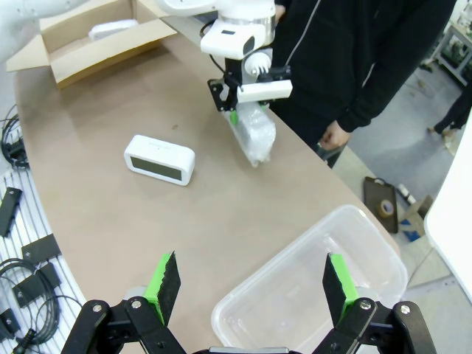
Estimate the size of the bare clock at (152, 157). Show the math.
Actual size ≈ 14.0 cm
Edges: (124, 150), (193, 168)
Size in pixels = sqrt((193 - 124)^2 + (168 - 150)^2) = 71 px
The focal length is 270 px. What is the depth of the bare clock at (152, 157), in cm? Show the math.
Distance from the camera = focal length * actual size / size in pixels = 270 * 14.0 / 71 = 53.2 cm
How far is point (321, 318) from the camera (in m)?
0.454
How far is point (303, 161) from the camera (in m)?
0.621
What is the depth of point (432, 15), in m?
0.393
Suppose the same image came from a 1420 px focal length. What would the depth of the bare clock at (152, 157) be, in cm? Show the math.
Distance from the camera = focal length * actual size / size in pixels = 1420 * 14.0 / 71 = 280.0 cm
